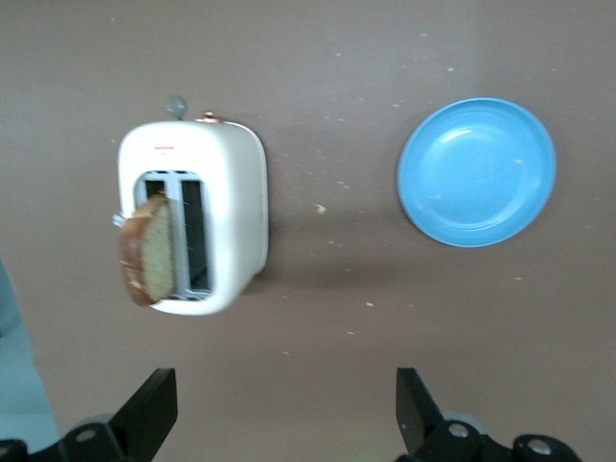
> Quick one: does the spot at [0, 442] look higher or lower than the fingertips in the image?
lower
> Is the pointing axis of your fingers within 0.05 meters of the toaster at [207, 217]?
no
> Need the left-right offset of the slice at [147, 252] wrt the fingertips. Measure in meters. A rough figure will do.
0.15 left
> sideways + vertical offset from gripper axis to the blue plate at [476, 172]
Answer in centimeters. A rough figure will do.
24 right / 12 up
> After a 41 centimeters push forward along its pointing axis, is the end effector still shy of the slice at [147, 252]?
no
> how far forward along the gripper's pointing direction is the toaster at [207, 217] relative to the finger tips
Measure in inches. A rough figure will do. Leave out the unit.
10
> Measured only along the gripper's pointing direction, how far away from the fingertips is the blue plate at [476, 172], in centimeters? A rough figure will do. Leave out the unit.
36
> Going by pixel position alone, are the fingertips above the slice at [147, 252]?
no
